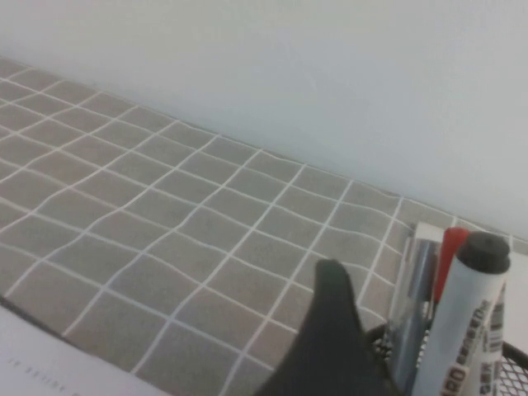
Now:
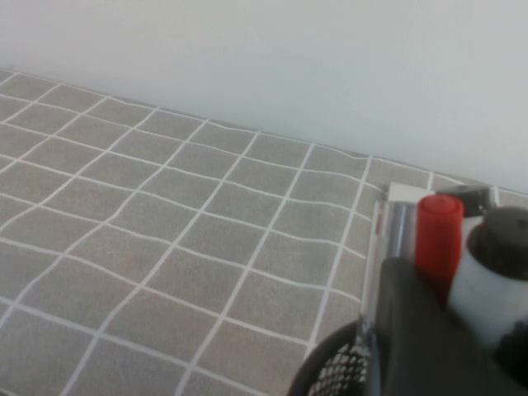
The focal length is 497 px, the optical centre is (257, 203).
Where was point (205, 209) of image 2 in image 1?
[256, 228]
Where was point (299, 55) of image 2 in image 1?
[349, 103]
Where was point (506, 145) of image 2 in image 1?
[525, 200]
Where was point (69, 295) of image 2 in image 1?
[147, 286]
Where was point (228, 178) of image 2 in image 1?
[276, 203]
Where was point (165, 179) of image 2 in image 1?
[223, 198]
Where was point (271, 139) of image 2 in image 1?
[315, 172]
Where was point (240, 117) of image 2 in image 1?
[289, 149]
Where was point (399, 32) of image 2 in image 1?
[438, 94]
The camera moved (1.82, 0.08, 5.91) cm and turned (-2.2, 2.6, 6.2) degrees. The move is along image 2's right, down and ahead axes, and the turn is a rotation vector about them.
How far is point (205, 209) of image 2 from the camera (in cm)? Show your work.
In image 1: (256, 228)
Lens distortion: small
With the camera's turn undone = (256, 228) rotated by (2.2, -2.6, -6.2) degrees = (235, 210)
Disparity in x = 235 - 205 = 30 px
Pixels from centre = 235 - 257 = -22 px
Depth = (focal length * move right - pixels from centre * move ahead) / disparity = (497 * 1.82 - (-22) * 5.91) / 30 = (904.54 - (-130.02)) / 30 = 1034.56 / 30 = 34.5 cm
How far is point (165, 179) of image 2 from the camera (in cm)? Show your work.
In image 1: (223, 198)
Lens distortion: small
With the camera's turn undone = (223, 198) rotated by (2.2, -2.6, -6.2) degrees = (199, 184)
Disparity in x = 199 - 165 = 34 px
Pixels from centre = 199 - 257 = -58 px
Depth = (focal length * move right - pixels from centre * move ahead) / disparity = (497 * 1.82 - (-58) * 5.91) / 34 = (904.54 - (-342.78)) / 34 = 1247.32 / 34 = 36.7 cm
